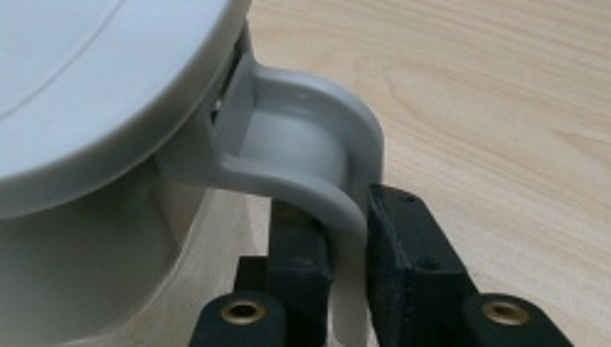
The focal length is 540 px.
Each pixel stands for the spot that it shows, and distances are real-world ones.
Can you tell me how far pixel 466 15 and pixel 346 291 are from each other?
0.595 feet

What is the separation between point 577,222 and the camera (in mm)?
181

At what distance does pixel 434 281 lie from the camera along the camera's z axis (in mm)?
75

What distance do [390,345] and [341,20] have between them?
190mm

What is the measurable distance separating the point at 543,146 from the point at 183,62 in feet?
0.56

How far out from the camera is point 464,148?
201mm

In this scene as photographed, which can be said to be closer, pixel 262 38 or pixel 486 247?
pixel 486 247

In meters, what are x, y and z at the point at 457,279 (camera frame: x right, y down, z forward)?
(0.021, 0.015, 0.075)

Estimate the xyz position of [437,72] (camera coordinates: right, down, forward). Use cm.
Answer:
(5.4, -4.2, 22.4)

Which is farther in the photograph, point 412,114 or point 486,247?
point 412,114

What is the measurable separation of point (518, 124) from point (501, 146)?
0.046 feet

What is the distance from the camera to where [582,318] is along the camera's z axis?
0.16m

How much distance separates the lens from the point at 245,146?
93 millimetres

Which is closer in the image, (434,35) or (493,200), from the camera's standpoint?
(493,200)

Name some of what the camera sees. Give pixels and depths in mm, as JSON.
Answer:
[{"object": "side handle", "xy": [316, 131], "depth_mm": 100}]

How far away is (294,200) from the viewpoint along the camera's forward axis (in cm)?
8.7

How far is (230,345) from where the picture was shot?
6.3cm

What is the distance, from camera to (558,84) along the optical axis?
0.719 ft
